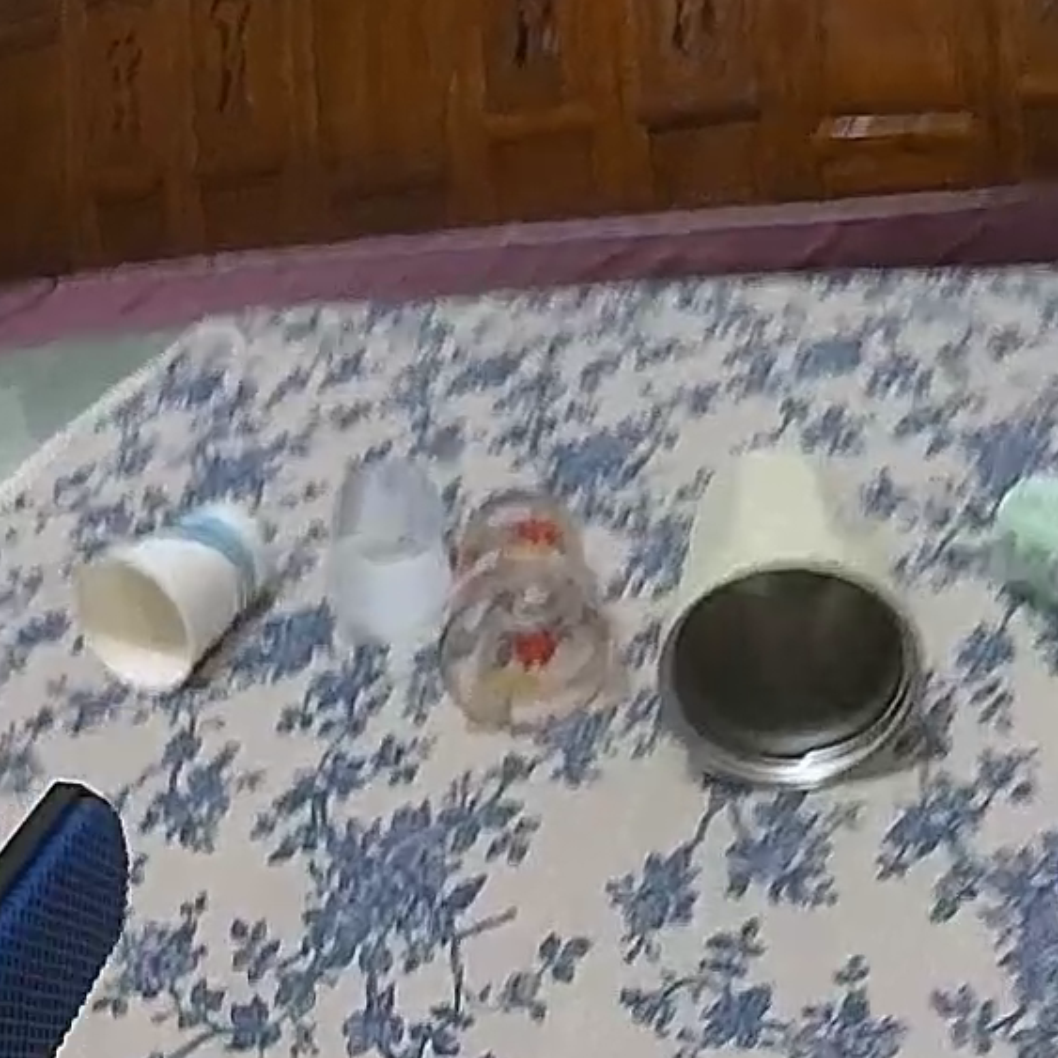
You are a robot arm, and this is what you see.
grip width for the white paper cup at (155, 606): 2 inches
